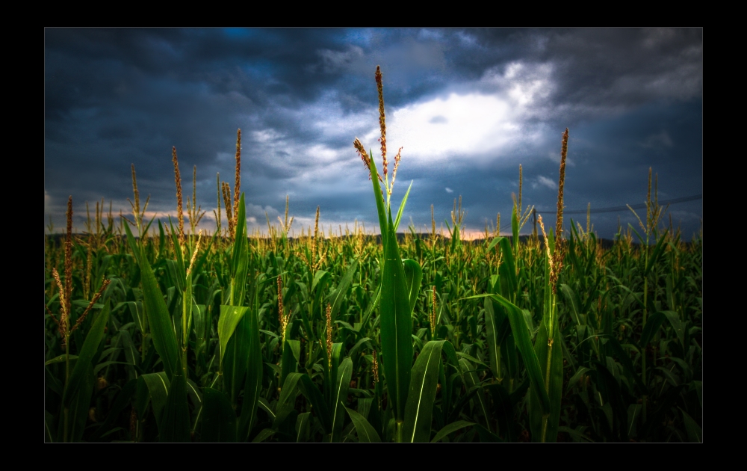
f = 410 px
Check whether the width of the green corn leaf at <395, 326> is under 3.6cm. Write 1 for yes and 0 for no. 0
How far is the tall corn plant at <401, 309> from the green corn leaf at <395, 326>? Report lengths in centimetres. 6cm
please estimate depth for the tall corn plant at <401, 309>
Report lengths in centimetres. Approximately 120cm.
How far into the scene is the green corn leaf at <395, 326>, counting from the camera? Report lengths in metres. Roughly 1.21m.
